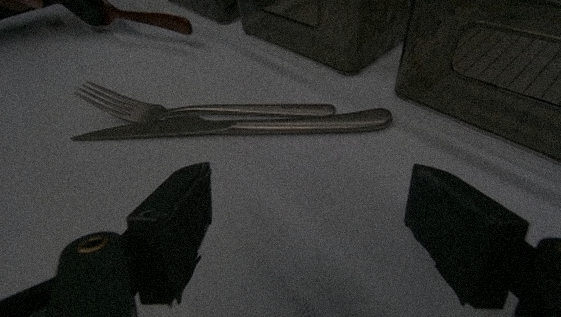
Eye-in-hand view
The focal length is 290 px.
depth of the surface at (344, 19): 204 millimetres.
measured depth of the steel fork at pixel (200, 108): 219 millimetres.
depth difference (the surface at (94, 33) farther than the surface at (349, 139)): 174 millimetres.
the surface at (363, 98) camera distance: 211 millimetres.
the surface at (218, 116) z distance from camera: 215 millimetres.
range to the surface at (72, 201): 174 millimetres.
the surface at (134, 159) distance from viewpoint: 194 millimetres.
